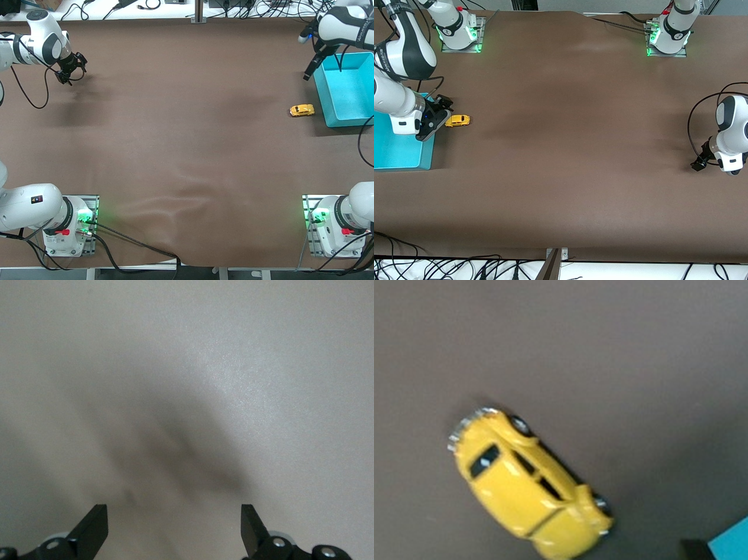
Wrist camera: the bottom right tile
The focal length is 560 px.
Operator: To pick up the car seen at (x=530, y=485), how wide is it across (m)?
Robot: Best guess: 0.052 m.
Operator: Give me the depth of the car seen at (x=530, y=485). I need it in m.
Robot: Roughly 0.319 m from the viewpoint.
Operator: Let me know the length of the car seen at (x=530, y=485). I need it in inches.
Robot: 4.3 in end to end.
